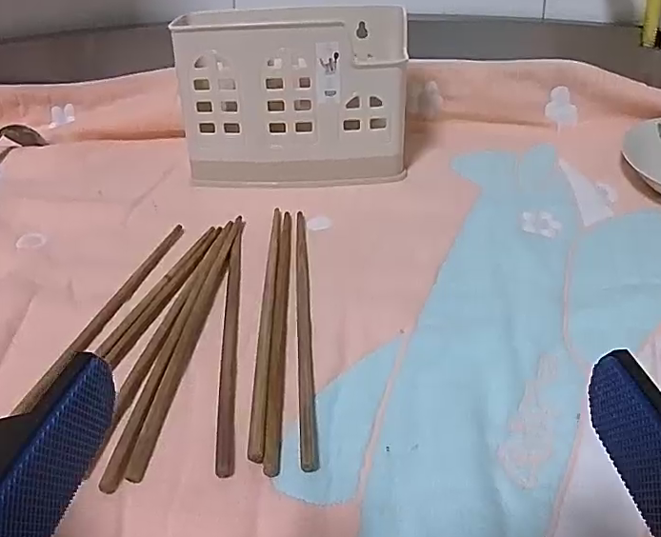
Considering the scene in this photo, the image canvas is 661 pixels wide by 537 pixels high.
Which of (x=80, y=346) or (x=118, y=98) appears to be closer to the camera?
(x=80, y=346)

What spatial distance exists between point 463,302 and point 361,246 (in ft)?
0.303

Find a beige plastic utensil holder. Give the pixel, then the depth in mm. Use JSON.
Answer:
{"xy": [291, 97], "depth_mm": 457}

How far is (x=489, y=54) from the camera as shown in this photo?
0.555 m

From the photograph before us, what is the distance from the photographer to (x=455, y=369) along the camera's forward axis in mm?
318

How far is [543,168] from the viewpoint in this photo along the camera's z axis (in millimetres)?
516

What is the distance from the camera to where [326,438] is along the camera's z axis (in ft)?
0.929

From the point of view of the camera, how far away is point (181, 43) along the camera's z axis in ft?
1.429

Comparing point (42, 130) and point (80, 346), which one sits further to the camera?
point (42, 130)

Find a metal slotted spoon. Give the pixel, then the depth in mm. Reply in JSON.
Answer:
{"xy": [20, 135], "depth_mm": 560}

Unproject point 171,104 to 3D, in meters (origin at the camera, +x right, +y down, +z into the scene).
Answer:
(-0.167, -0.168, 0.579)

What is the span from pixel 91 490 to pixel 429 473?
16.0 centimetres

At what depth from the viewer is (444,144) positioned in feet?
1.834

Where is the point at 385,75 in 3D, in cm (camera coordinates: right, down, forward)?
(4.4, -15.3, 44.9)

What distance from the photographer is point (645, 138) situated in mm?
507

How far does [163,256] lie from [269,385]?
0.511ft

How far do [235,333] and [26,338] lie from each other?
0.459 feet

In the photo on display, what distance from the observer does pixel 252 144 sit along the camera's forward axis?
1.585 feet
